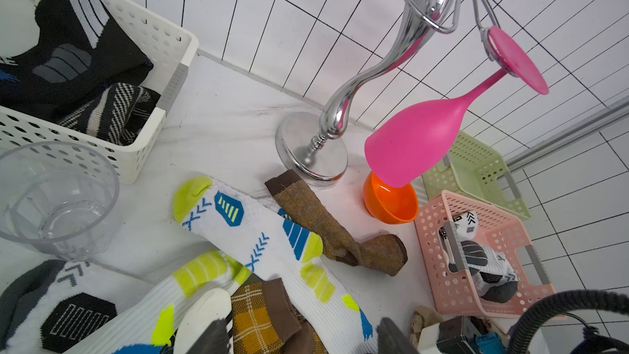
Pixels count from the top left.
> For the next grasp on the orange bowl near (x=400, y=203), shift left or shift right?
right
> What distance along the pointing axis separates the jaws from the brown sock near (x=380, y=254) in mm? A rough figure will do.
250
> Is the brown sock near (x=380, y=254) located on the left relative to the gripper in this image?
No
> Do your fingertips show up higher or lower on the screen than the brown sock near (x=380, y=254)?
Lower
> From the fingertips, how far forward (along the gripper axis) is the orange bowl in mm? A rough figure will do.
352
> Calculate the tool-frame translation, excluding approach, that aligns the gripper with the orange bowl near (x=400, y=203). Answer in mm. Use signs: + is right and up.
[206, -152]
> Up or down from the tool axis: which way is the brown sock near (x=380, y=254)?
down
